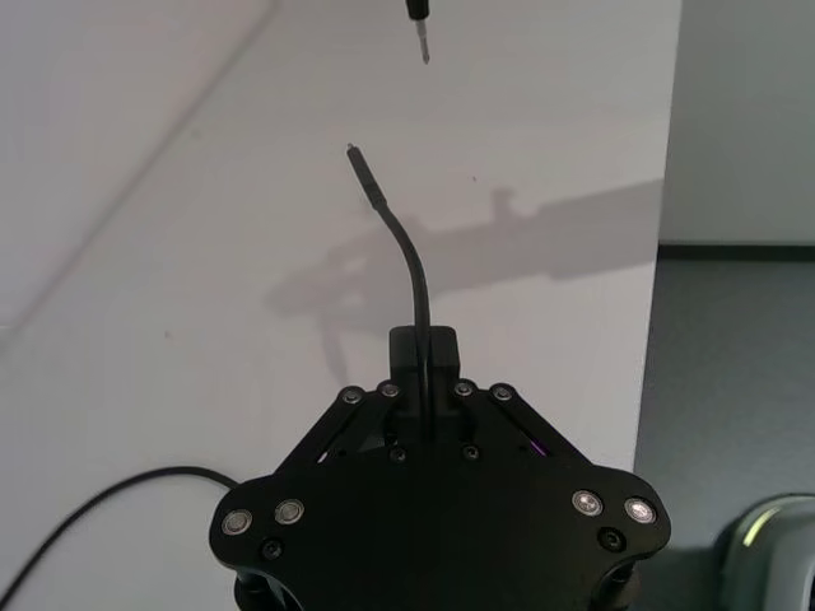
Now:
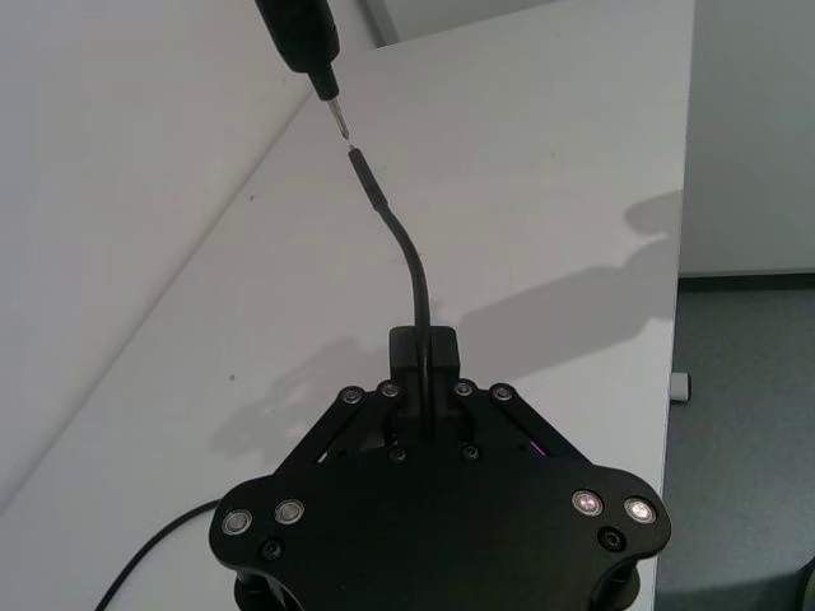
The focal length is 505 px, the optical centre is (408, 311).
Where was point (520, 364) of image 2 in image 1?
[492, 331]
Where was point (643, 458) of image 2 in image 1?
[616, 436]
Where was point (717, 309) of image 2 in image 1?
[685, 278]
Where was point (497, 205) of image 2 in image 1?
[476, 159]
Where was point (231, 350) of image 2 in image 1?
[183, 304]
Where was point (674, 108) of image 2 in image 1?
[668, 64]
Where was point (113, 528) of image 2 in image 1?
[50, 492]
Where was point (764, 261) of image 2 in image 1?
[734, 232]
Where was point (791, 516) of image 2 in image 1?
[736, 478]
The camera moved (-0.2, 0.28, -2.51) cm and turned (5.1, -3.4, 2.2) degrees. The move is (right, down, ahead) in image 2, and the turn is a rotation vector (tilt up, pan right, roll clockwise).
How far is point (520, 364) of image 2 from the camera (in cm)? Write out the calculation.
Same point in image 1: (492, 331)
Lens distortion: small
Corrected for the turn = (492, 331) rotated by (-5.1, 3.4, -2.2) degrees = (525, 373)
Shift in y = 373 - 364 = 9 px, too small to triangulate
Depth by eye ≈ 33.5 cm
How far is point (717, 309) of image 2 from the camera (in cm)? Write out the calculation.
Same point in image 1: (685, 278)
Lens distortion: small
Corrected for the turn = (685, 278) rotated by (-5.1, 3.4, -2.2) degrees = (724, 311)
Shift in x = 724 - 717 = 7 px, too small to triangulate
Depth by eye ≈ 118.7 cm
